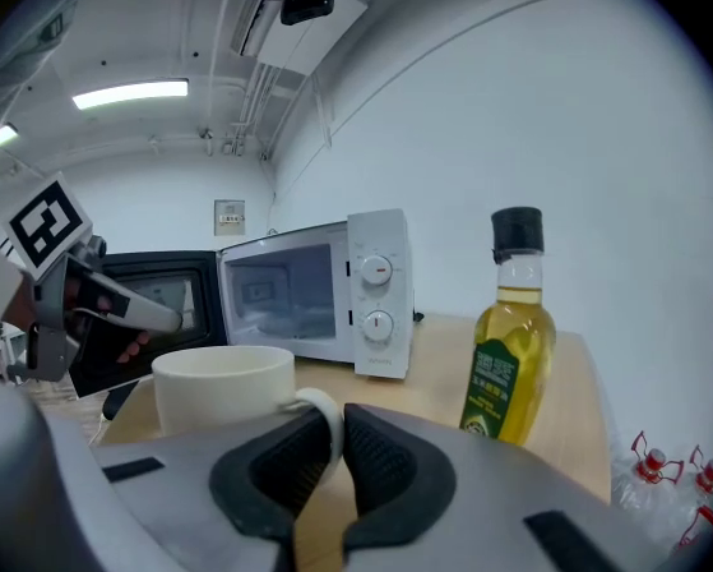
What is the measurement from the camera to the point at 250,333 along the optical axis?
15.72 inches

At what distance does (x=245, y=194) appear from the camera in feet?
8.23

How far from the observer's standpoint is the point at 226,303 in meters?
0.39

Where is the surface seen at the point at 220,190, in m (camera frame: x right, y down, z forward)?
(-1.940, -1.429, 2.290)

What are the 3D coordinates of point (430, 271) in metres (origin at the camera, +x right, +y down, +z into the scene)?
(0.340, -0.070, 0.864)

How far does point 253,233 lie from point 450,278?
277.4cm

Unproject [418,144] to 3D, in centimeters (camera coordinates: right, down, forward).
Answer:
(31.3, -69.7, 83.4)

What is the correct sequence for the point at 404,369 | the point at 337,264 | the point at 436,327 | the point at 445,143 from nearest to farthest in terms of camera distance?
the point at 404,369
the point at 337,264
the point at 436,327
the point at 445,143

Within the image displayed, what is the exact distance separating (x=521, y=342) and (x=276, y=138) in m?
3.29

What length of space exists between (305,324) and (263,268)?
225mm

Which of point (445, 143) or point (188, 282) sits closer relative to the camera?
point (188, 282)

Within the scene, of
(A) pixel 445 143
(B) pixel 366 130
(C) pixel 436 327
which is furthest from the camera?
(B) pixel 366 130

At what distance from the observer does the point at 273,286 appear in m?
0.59

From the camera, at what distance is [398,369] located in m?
0.26

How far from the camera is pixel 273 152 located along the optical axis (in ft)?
8.42

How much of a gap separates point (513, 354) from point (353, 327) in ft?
0.69

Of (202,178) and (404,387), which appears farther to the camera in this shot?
(202,178)

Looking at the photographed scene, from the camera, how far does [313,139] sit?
5.498ft

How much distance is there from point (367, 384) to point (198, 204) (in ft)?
10.41

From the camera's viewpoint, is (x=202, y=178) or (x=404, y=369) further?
(x=202, y=178)

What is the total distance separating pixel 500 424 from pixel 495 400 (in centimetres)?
1.7

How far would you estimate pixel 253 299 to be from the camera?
50.2 cm

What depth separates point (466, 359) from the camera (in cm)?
33.1
